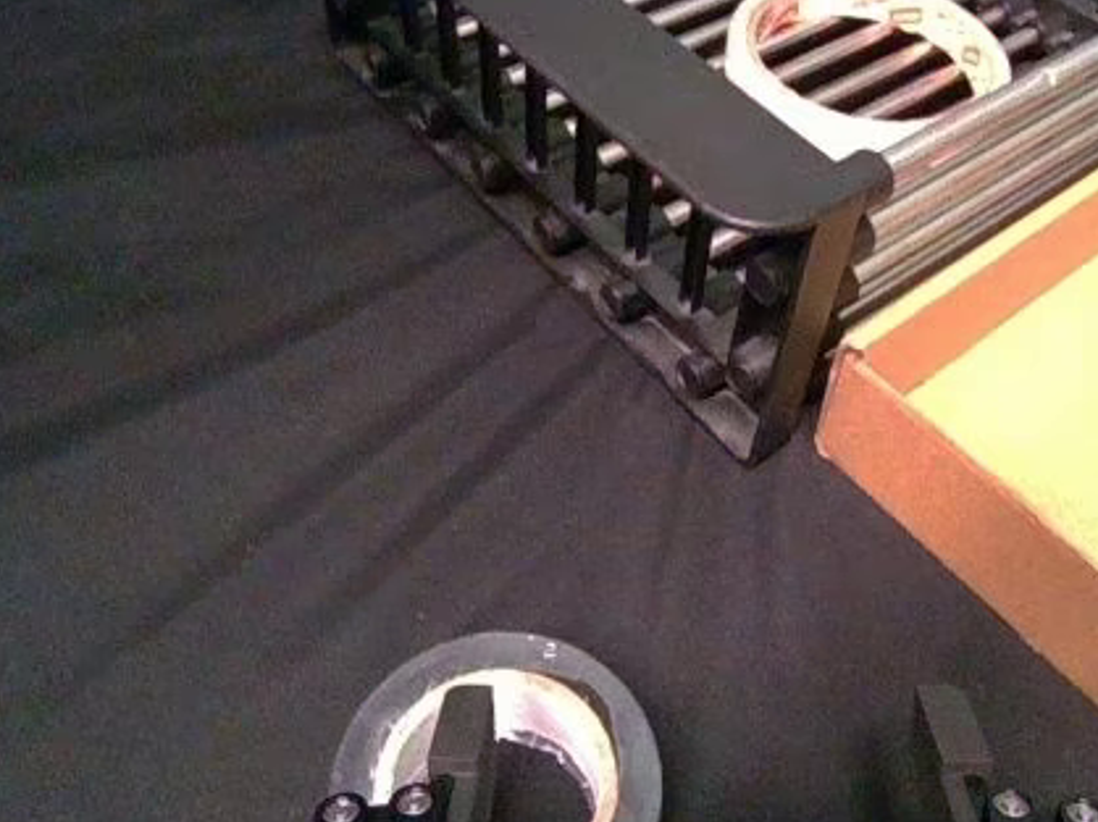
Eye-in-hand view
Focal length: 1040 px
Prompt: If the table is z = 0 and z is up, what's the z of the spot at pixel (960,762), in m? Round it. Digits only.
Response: 0.06

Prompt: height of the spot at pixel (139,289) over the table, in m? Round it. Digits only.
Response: 0.00

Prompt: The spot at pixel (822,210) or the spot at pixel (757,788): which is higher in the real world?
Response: spot at pixel (822,210)

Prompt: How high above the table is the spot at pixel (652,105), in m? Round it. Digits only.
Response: 0.09

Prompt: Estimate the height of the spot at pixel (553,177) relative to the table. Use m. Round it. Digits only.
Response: 0.02

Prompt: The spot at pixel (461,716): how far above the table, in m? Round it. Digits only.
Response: 0.05

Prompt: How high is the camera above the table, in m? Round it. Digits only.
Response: 0.21

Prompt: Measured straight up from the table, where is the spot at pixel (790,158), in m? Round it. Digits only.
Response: 0.09

